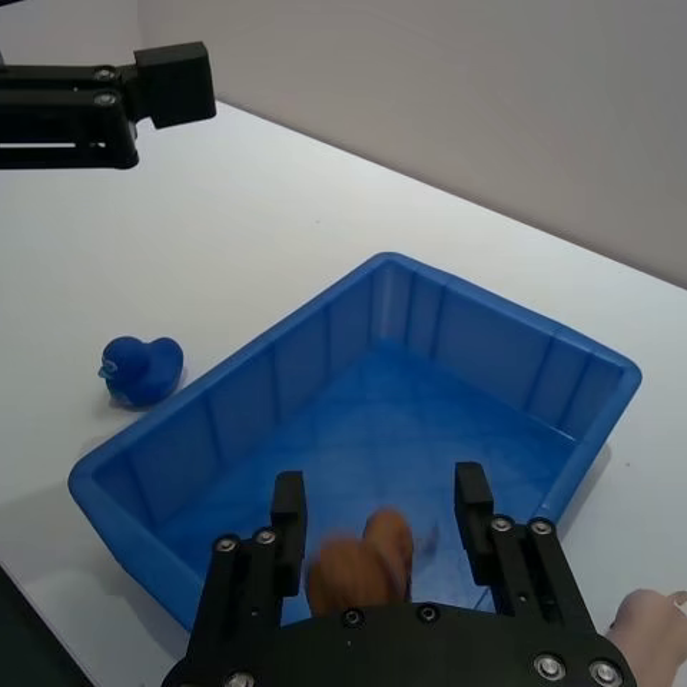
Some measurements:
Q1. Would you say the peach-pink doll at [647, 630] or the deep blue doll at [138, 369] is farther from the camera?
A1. the deep blue doll

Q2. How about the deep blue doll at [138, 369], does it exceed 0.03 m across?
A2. yes

